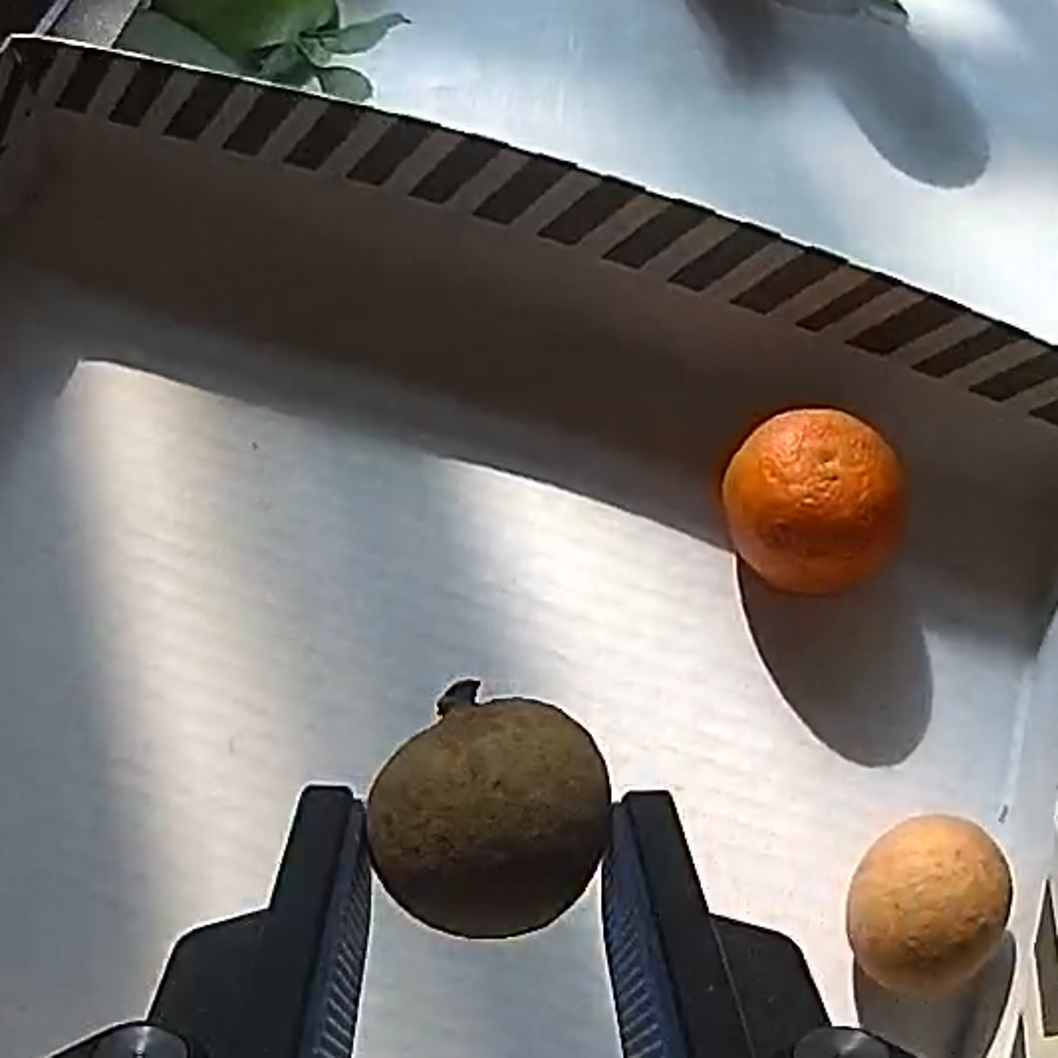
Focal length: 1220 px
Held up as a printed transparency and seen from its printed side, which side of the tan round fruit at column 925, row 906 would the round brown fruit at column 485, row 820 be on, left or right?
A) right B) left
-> B
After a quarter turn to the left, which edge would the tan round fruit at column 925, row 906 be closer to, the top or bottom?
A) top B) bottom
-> A
